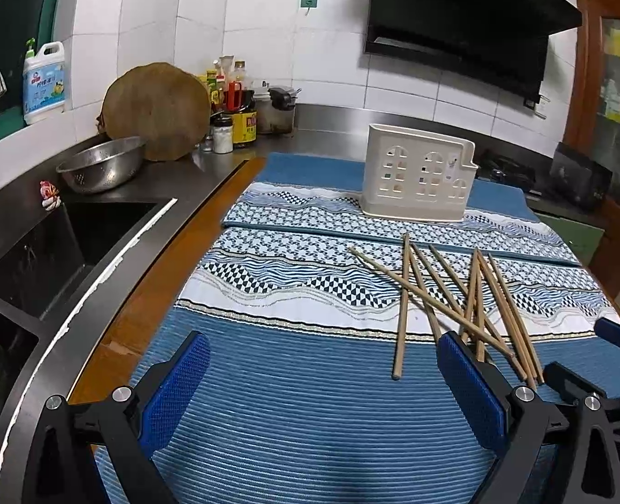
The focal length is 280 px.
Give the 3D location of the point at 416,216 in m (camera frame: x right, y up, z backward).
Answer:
(0.178, 0.061, -0.449)

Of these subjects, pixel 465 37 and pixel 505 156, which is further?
pixel 505 156

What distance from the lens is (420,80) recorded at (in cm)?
102.0

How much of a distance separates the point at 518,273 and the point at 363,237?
0.254m

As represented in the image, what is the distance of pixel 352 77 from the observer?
1.052m

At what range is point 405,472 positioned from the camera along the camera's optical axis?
147mm

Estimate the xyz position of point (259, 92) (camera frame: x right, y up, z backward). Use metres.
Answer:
(-0.196, 0.602, -0.934)

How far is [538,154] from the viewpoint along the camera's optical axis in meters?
1.081

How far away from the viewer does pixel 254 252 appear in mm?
357

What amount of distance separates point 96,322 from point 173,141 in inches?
24.32

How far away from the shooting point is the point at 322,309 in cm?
28.3

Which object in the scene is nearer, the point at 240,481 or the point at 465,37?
the point at 240,481

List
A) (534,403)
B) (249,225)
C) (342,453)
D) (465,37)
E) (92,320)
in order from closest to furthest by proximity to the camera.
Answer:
(534,403) → (342,453) → (92,320) → (249,225) → (465,37)

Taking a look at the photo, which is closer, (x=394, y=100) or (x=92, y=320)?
(x=92, y=320)

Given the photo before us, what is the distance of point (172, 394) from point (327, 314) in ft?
0.693

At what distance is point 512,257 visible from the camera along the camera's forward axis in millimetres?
381

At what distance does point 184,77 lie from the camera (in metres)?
0.598

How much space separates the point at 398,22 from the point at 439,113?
0.470 m

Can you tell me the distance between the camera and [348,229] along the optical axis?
40.5 centimetres

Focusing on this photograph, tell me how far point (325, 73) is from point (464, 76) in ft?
2.117

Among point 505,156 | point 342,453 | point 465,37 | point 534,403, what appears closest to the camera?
point 534,403

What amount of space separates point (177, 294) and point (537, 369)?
0.401 metres

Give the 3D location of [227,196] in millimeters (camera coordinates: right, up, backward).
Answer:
(-154, 104, -505)
